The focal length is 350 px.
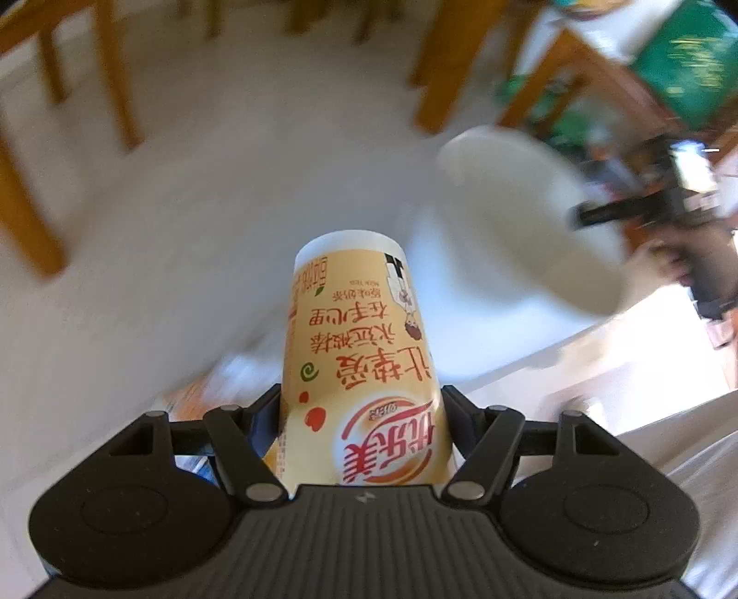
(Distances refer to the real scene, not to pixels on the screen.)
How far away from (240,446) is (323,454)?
3.0 cm

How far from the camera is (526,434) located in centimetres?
8.2

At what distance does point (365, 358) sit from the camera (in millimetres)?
113

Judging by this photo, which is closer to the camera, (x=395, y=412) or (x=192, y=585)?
(x=192, y=585)

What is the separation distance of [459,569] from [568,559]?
0.064ft

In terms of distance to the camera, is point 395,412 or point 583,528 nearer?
point 583,528

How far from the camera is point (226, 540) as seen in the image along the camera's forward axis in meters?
0.048

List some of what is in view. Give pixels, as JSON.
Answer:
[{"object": "yellow paper cup", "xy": [358, 364]}]

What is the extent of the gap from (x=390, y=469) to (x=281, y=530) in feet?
0.165

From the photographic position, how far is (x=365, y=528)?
5.3cm

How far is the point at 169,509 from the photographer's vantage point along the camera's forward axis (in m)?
0.051

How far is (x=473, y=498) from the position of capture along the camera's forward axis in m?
0.059

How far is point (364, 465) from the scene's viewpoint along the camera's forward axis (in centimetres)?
9.5

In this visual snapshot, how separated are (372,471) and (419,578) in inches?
2.11

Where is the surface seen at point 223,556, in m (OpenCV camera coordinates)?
(-0.024, 0.040, 0.043)

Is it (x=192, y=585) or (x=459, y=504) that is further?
(x=459, y=504)

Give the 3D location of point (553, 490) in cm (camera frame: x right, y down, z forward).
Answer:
(3.9, 3.7, 5.7)

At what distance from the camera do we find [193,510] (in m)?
0.052
